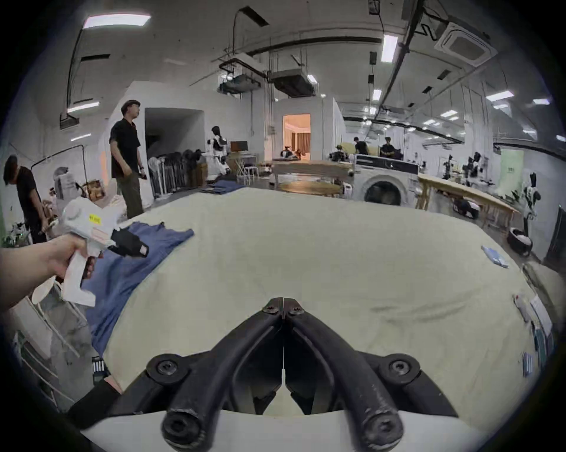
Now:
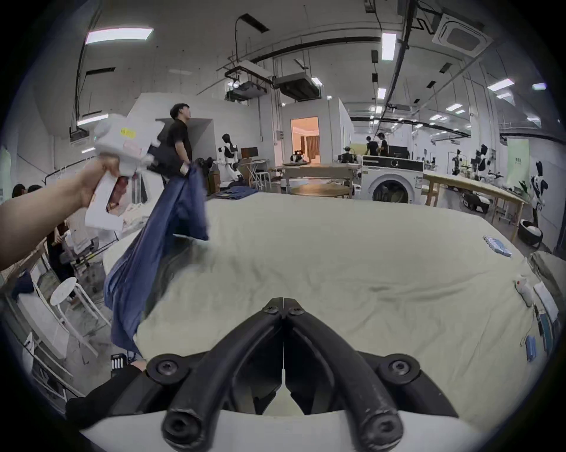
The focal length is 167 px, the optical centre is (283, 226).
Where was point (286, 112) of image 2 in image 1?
[278, 107]
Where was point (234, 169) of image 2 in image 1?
[222, 162]
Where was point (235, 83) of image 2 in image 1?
[229, 75]
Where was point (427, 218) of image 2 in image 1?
[426, 224]
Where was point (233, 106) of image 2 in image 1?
[226, 99]
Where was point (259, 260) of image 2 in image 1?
[244, 268]
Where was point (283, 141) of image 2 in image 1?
[274, 136]
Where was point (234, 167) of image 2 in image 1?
[223, 160]
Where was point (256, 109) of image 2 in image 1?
[248, 103]
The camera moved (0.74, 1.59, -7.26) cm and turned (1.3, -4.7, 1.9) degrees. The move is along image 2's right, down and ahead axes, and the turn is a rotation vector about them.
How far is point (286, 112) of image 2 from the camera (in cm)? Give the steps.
Match in image 1: (278, 107)
Lens distortion: too large to triangulate
Depth by eye ≈ 564.0 cm
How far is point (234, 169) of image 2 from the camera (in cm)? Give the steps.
Match in image 1: (222, 162)
Lens distortion: small
Corrected for the turn = (222, 162) rotated by (-1.3, 4.7, -1.9) degrees = (236, 170)
Disparity in x = 236 − 234 = 2 px, too small to triangulate
Depth by eye ≈ 381.3 cm
